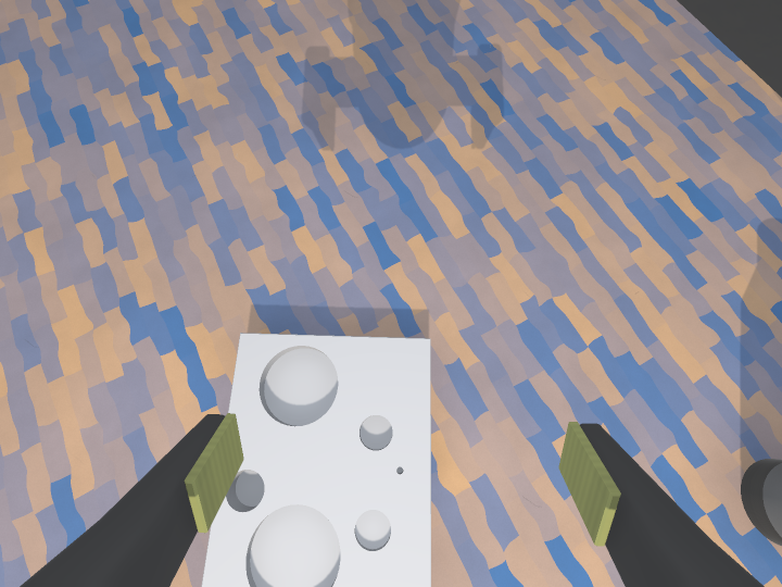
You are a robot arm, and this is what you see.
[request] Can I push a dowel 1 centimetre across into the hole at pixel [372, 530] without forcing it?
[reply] Yes
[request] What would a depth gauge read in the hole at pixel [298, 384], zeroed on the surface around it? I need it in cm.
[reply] ~1 centimetre
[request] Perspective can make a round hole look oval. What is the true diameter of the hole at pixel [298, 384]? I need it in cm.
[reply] ~5 centimetres
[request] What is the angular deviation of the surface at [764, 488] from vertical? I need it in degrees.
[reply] ~1 deg
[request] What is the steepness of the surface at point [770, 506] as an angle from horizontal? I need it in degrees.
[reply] ~90 deg
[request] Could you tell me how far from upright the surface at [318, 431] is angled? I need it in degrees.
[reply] ~90 deg
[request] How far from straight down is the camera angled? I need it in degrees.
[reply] ~18 deg
